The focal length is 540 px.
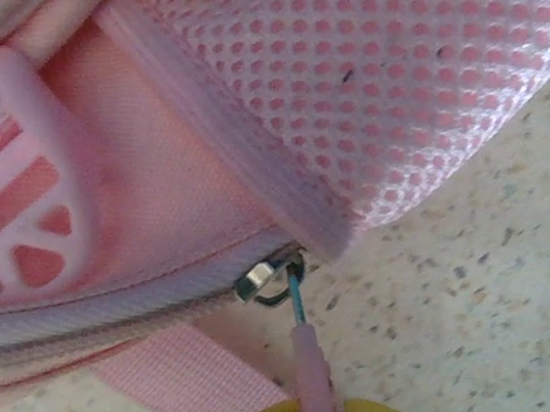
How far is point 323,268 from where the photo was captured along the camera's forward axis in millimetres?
143

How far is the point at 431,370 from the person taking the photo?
142 millimetres

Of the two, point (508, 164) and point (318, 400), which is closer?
point (318, 400)

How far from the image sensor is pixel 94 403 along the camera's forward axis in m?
0.156

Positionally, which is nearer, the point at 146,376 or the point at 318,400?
the point at 318,400

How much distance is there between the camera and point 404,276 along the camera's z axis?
5.52 inches

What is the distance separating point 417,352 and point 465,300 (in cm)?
1.9

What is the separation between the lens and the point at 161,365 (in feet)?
0.484

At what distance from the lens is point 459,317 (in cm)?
14.0

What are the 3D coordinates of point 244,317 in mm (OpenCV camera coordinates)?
(-8, 31, 147)

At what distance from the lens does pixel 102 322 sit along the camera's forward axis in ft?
0.372

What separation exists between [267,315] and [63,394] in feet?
0.210

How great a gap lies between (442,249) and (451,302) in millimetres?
15

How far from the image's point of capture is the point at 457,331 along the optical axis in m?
0.140

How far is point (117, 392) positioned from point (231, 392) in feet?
0.113

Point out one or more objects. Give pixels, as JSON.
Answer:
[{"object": "mesh side pocket", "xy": [437, 47]}, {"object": "metal slider", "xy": [266, 278]}]

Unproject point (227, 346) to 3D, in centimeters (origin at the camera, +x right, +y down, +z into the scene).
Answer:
(-1.3, 3.9, 14.8)
